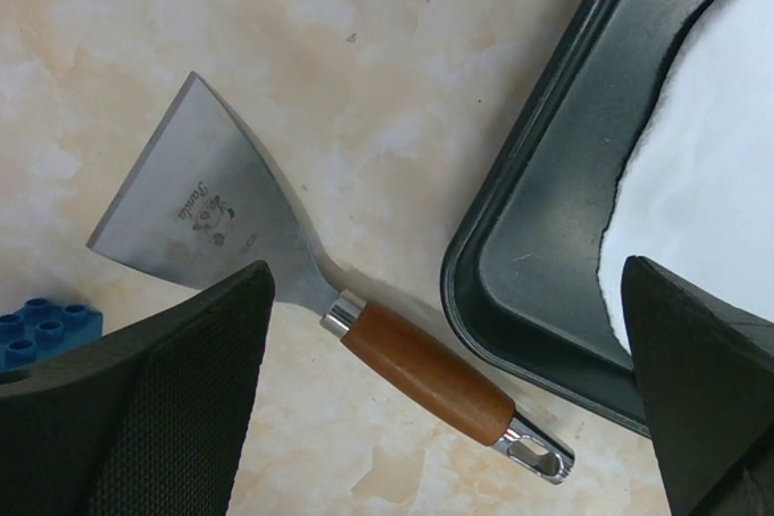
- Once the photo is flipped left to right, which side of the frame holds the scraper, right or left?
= right
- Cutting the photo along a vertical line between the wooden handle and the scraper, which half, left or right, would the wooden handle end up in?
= right
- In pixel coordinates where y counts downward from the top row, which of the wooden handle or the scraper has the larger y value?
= the wooden handle
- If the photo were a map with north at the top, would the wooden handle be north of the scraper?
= no
